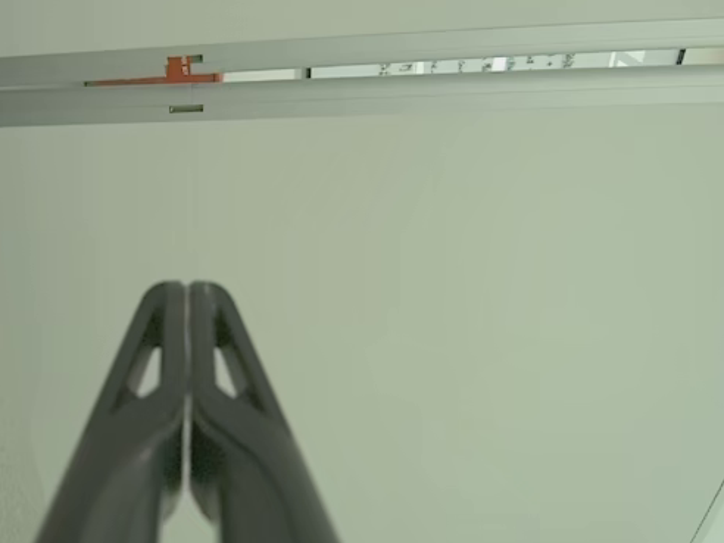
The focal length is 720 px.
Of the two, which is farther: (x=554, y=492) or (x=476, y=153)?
(x=554, y=492)

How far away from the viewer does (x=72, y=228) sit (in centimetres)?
78.2

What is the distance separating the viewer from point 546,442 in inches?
43.69

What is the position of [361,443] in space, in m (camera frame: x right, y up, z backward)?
(-0.002, -0.244, -1.054)

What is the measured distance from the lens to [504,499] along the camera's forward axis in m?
1.169

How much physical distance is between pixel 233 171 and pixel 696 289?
1.921 feet

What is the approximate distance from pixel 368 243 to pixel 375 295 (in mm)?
76

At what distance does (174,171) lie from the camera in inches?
30.32

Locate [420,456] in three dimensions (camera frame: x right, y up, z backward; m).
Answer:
(0.080, -0.266, -1.090)

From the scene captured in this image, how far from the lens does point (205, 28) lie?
69.4 centimetres

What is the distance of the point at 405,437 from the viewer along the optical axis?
1060 mm

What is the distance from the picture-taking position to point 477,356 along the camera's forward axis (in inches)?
39.26

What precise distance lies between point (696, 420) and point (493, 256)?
433mm

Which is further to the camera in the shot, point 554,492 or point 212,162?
point 554,492

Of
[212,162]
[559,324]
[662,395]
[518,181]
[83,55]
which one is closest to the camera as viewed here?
[83,55]

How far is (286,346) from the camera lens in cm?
93.3

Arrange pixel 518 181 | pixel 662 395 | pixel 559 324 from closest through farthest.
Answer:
1. pixel 518 181
2. pixel 559 324
3. pixel 662 395

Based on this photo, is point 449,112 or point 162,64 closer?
point 162,64

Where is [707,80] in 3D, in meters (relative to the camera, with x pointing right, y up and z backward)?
(0.340, 0.195, -0.832)

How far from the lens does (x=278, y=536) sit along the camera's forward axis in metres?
0.067

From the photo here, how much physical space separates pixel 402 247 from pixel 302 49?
26.9cm

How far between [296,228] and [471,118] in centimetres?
21.7

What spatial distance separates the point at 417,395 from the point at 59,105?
1.971ft
